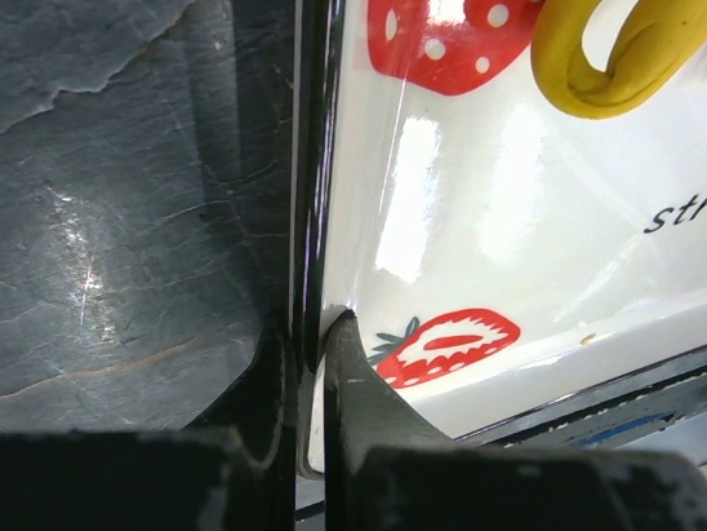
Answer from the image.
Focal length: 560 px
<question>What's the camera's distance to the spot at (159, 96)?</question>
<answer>It's 87 millimeters away.</answer>
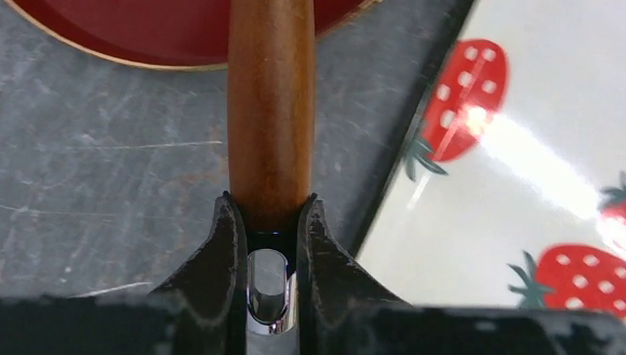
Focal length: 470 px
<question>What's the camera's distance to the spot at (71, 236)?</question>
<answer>It's 264 millimeters away.</answer>
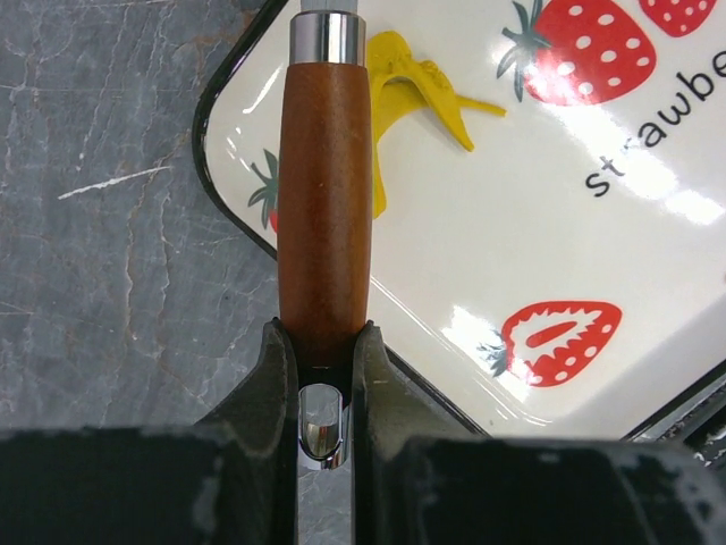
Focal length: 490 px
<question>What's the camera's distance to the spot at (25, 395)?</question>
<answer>It's 295 millimeters away.</answer>
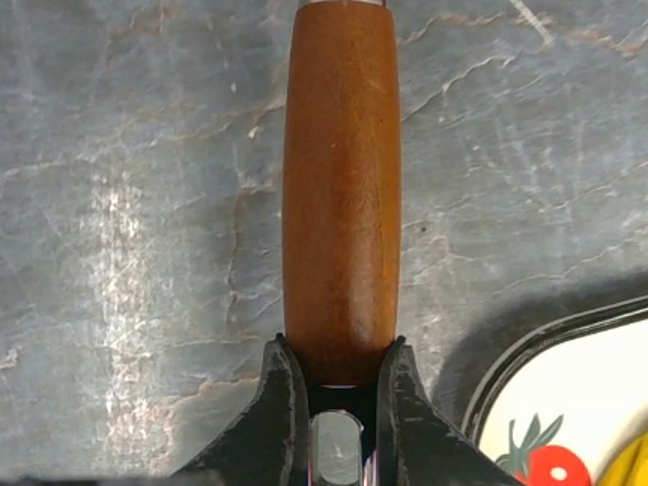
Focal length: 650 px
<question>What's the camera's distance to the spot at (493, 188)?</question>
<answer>It's 218 millimeters away.</answer>
